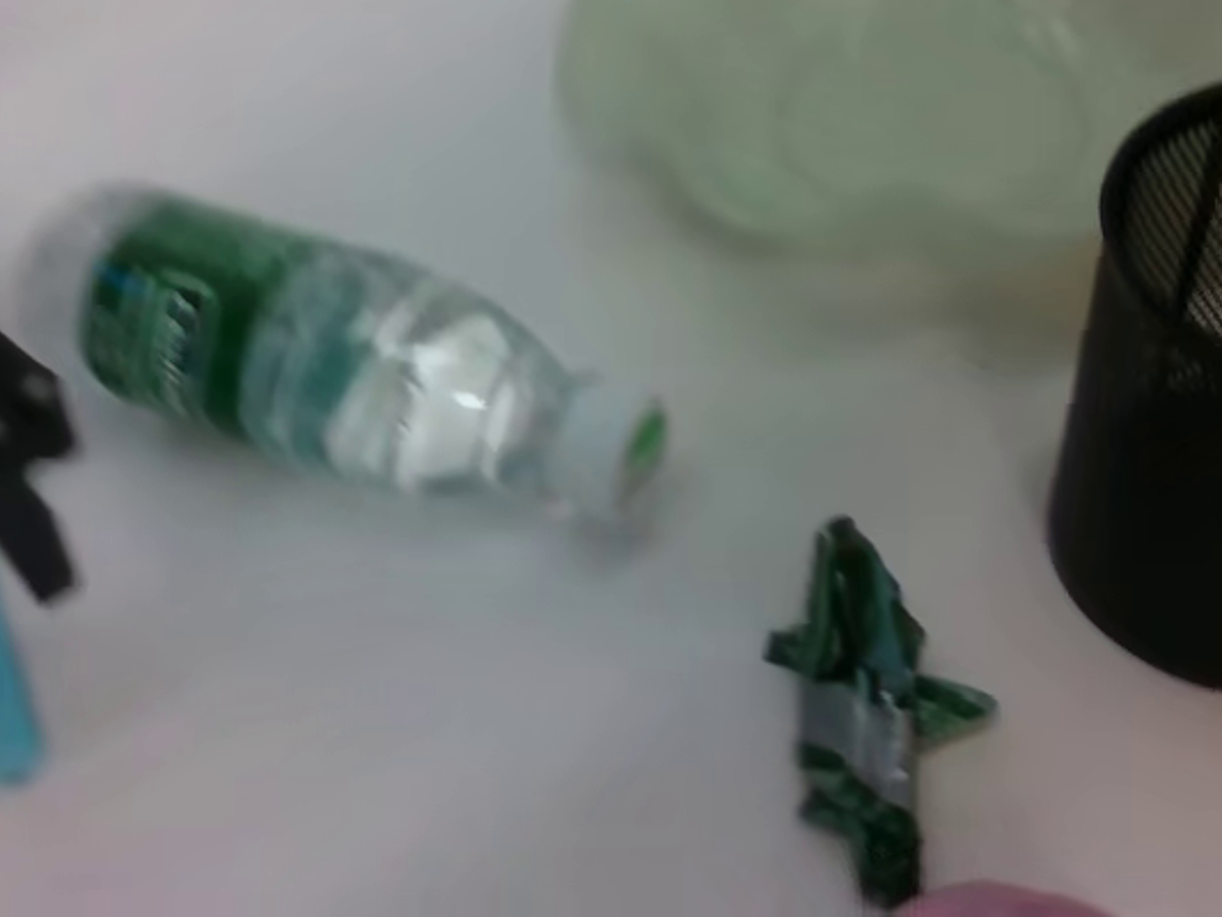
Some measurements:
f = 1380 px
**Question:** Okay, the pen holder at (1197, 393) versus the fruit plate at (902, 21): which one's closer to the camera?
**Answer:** The pen holder.

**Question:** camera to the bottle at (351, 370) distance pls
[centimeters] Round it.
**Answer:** Around 33 centimeters.

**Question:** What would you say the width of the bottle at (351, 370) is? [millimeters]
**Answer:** Around 57 millimeters.

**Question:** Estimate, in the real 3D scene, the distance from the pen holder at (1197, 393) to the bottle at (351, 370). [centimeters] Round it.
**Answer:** Around 18 centimeters.

